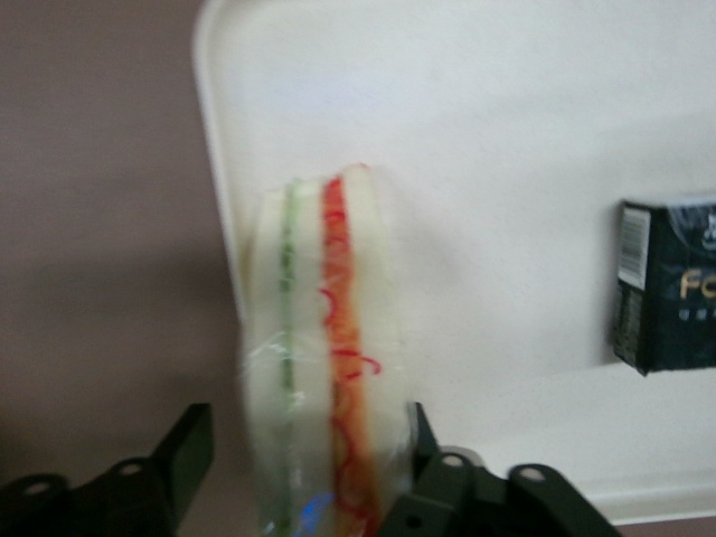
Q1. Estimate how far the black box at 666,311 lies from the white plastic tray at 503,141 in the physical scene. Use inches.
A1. 3.8 inches

